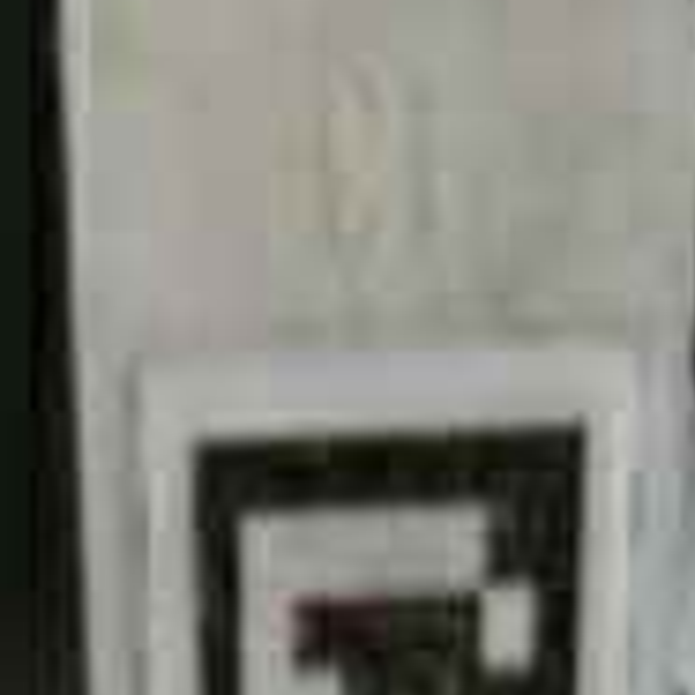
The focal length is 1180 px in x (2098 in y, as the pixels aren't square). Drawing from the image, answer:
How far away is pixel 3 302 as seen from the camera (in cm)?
9.1

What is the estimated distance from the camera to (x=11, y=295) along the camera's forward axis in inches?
3.57

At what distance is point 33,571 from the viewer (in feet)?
0.311

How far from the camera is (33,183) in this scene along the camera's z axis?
3.54 inches

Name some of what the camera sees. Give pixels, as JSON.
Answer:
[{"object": "white leg", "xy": [377, 190]}]

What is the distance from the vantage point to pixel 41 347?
9.2cm
